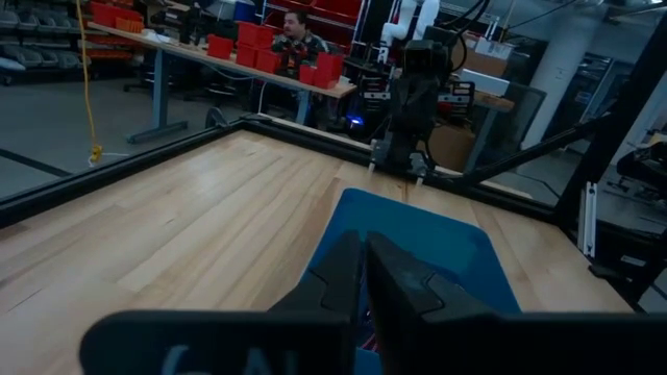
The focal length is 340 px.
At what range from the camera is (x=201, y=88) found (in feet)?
14.34

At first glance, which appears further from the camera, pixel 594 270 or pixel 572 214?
pixel 572 214

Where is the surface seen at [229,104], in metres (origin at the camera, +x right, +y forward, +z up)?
(-1.351, 4.290, 1.097)

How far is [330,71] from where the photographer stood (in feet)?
7.38

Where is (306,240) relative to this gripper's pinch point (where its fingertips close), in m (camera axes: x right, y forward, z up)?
(-0.048, 0.328, -0.045)

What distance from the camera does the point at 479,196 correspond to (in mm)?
739

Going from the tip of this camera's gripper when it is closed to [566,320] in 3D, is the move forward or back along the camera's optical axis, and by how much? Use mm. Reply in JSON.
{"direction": "back", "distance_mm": 74}

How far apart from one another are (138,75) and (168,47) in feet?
8.78

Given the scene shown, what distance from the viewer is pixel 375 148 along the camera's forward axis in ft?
2.63

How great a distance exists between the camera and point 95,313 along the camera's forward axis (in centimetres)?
26.8

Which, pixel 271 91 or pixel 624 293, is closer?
pixel 624 293

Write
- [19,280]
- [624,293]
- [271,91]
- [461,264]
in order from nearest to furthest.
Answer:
1. [19,280]
2. [461,264]
3. [624,293]
4. [271,91]

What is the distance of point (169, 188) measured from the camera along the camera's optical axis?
1.537 feet

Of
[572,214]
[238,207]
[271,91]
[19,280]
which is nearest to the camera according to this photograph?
[19,280]

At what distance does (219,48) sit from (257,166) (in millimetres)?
2168

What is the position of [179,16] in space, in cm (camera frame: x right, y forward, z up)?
(-125.5, 268.9, 140.5)

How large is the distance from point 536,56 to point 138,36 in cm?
461.5

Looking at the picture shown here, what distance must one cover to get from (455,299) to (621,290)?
637 millimetres

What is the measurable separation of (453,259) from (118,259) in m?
0.38

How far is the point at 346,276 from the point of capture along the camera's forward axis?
7.3 cm

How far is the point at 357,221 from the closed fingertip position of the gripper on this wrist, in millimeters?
332

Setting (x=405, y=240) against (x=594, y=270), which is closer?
(x=405, y=240)

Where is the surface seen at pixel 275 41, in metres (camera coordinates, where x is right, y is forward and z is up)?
(-0.419, 2.342, 1.043)

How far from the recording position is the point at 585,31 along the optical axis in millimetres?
4242

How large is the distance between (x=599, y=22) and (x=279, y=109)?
4196 millimetres

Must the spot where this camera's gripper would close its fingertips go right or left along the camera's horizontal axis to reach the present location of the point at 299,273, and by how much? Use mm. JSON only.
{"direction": "left", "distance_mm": 50}

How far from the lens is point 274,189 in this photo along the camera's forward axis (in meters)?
0.55
